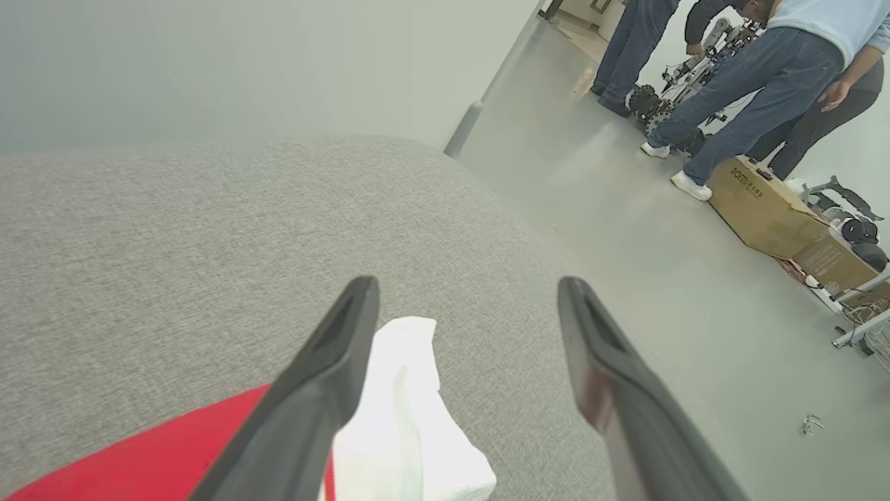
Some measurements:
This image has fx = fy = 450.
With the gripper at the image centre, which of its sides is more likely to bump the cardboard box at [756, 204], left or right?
right
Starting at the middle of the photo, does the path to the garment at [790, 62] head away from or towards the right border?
towards
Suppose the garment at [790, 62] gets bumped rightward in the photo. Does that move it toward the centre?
no
